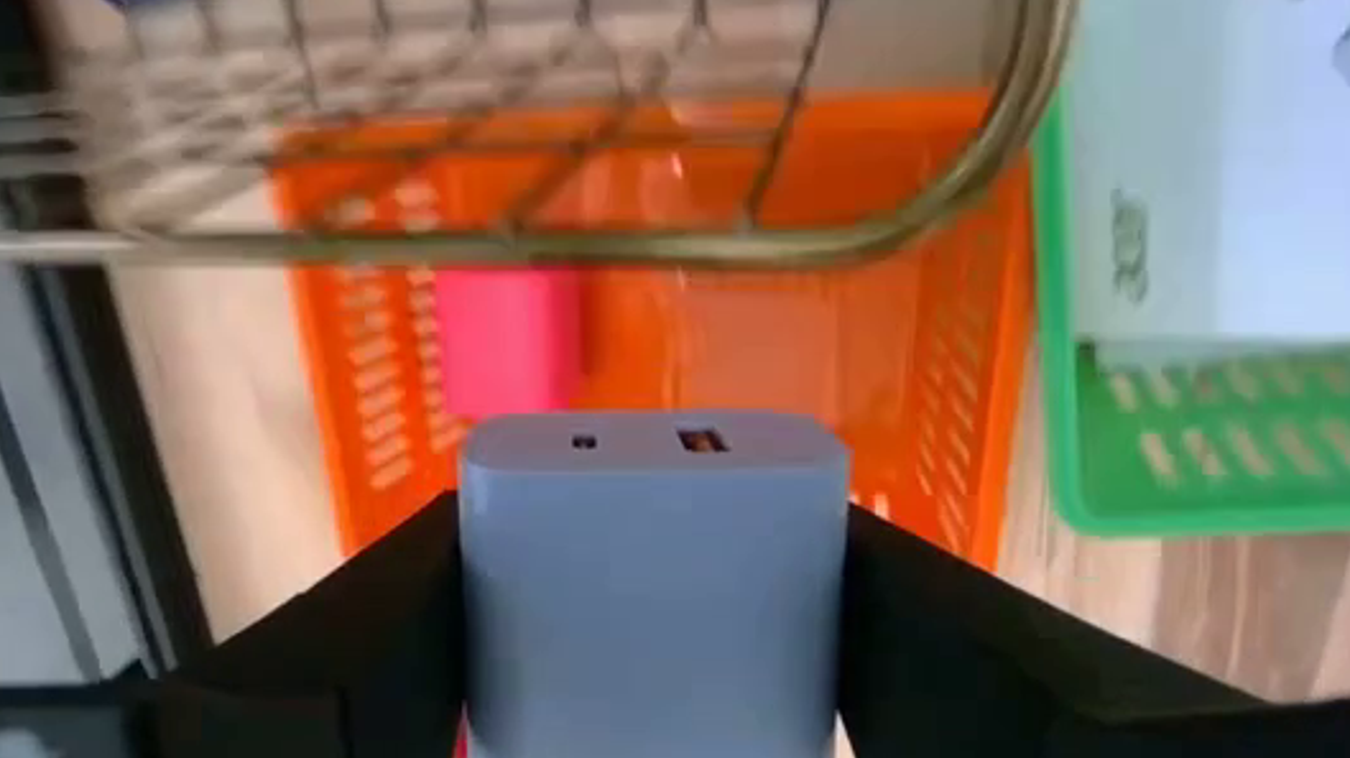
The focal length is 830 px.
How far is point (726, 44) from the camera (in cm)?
19.4
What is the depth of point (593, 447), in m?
0.09
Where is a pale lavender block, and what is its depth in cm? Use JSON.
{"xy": [652, 601], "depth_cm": 8.2}
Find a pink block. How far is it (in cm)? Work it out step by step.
Location: (493, 343)
Edges: (437, 345), (583, 345)
Apparent size = 583 - 437 = 146 px
Actual size ≈ 3.8 cm
Depth = focal length · actual size / apparent size = 830 · 3.8 / 146 = 21.6 cm
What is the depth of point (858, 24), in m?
0.18
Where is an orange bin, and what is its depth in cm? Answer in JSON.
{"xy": [914, 330], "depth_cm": 20.6}
